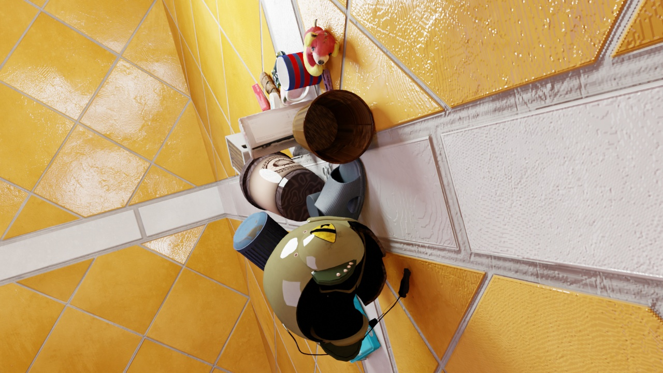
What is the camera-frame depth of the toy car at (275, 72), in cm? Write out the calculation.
Edges: (281, 50), (276, 86)
Actual span parallel to the image plane ≈ 9.1 cm
Span in the image = √((281 - 276)² + (86 - 50)²) = 36 px
Focal length ≈ 480 px
Distance = focal length · actual span / span in the image = 480 · 9.1 / 36 = 121.3 cm
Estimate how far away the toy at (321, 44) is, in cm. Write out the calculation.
Edges: (333, 35), (306, 69)
Actual span parallel to the image plane ≈ 8.6 cm
Span in the image = √((333 - 306)² + (69 - 35)²) = 43 px
Distance = focal length · actual span / span in the image = 480 · 8.6 / 43 = 96.0 cm
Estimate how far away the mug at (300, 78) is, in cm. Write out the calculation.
Edges: (298, 52), (297, 102)
Actual span parallel to the image plane ≈ 11.0 cm
Span in the image = √((298 - 297)² + (102 - 52)²) = 50 px
Distance = focal length · actual span / span in the image = 480 · 11.0 / 50 = 105.6 cm
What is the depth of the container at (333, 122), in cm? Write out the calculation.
Edges: (292, 126), (375, 126)
Actual span parallel to the image plane ≈ 16.2 cm
Span in the image = 375 - 292 = 83 px
Distance = focal length · actual span / span in the image = 480 · 16.2 / 83 = 93.7 cm
